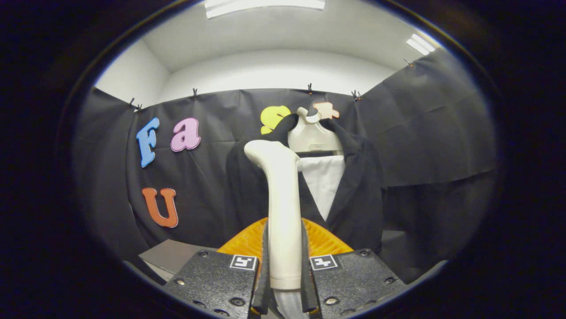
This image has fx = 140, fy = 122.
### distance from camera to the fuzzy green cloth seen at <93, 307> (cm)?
No fuzzy green cloth in this image

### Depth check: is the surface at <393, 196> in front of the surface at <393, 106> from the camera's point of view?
Nope

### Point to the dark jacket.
<353, 195>

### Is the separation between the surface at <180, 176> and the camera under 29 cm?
Nope

